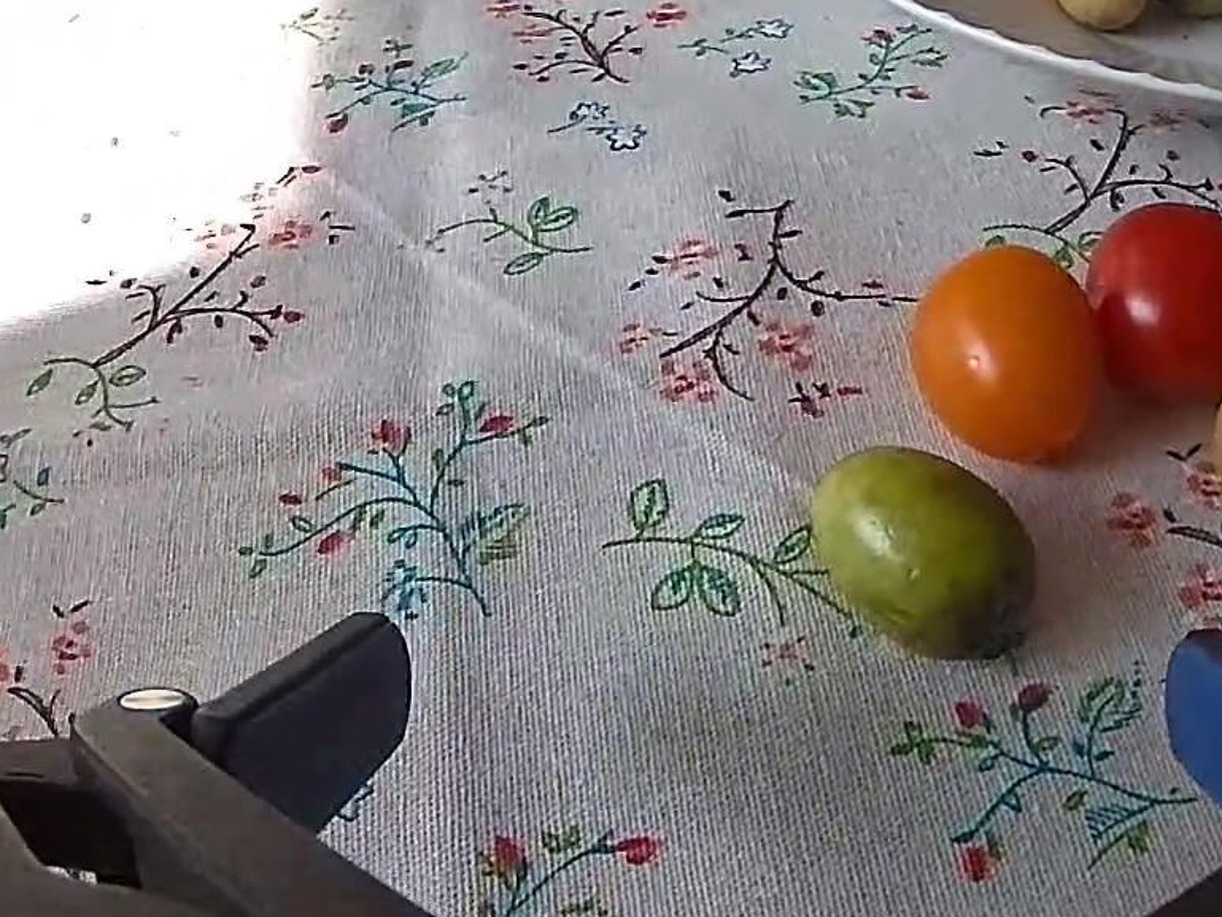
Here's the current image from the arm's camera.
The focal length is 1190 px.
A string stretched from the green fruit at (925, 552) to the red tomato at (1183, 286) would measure 3 inches.
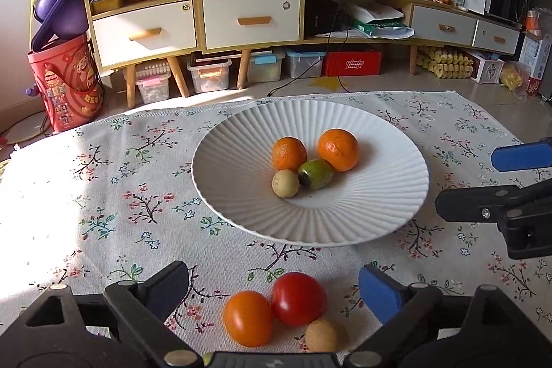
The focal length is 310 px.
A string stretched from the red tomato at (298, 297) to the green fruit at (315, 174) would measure 5 inches.
